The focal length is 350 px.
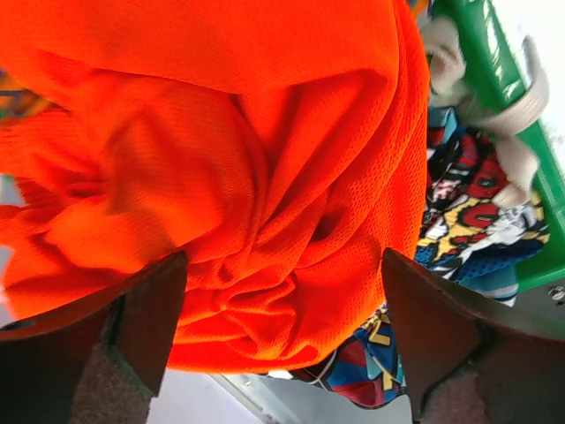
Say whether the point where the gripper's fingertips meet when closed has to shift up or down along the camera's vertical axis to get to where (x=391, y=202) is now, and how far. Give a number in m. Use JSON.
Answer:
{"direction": "up", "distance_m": 0.023}

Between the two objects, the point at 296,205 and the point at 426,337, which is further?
the point at 296,205

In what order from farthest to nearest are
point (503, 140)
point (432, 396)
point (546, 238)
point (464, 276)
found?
point (464, 276) → point (546, 238) → point (503, 140) → point (432, 396)

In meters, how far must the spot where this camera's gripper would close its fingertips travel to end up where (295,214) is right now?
0.021

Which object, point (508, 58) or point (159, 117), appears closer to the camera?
point (159, 117)

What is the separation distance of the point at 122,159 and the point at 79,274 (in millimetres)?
67

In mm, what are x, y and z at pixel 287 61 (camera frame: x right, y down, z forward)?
(0, -46, 104)

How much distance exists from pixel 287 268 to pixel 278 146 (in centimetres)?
5.3

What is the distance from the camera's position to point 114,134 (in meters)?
0.111

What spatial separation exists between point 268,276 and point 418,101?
9.6 centimetres

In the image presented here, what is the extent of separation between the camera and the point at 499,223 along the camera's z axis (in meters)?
0.185

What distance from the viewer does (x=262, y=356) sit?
0.536 feet

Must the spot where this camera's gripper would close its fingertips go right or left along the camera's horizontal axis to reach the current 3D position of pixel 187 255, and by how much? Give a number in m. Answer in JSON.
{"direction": "left", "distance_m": 0.040}

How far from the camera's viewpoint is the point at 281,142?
135 millimetres

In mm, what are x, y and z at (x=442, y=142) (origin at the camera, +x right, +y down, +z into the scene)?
(73, -33, 162)

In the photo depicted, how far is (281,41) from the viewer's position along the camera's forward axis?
10.3 centimetres

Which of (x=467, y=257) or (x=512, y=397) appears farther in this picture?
(x=467, y=257)

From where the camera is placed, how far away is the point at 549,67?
0.198 m

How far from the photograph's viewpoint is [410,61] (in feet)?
0.390

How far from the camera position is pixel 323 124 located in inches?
4.86

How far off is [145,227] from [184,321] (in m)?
0.059

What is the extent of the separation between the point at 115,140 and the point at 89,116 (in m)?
0.021

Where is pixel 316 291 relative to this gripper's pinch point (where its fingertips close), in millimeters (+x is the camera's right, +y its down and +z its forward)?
(15, 18, 15)

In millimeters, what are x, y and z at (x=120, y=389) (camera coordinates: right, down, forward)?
(-44, 46, 90)

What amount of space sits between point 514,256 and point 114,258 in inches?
9.15

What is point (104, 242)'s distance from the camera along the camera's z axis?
13.3 cm

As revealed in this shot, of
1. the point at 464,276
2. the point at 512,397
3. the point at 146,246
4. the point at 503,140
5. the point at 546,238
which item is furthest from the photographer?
the point at 464,276
